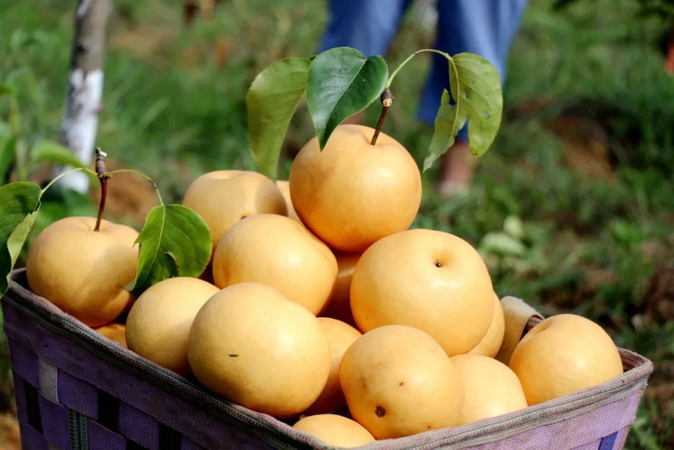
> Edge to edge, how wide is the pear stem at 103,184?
0.4 cm
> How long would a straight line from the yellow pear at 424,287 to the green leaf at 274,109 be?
17.8 cm
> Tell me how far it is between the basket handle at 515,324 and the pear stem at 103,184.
28.9 cm
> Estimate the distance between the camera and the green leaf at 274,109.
87.7 cm
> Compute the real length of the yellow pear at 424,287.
8.8 cm
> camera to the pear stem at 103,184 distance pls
82.6 cm
